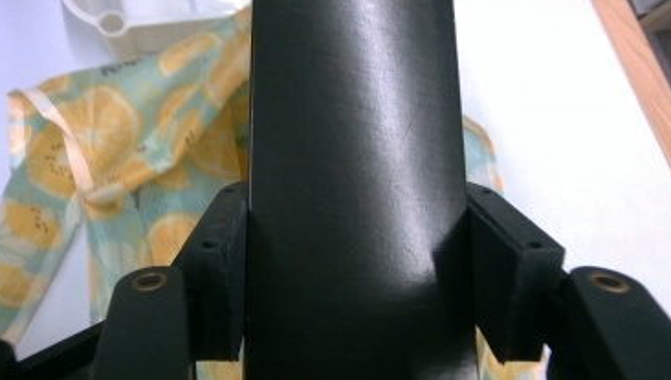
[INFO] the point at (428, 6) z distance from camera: 9.7 cm.
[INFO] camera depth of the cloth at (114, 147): 19.4 cm.
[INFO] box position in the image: (354, 101)
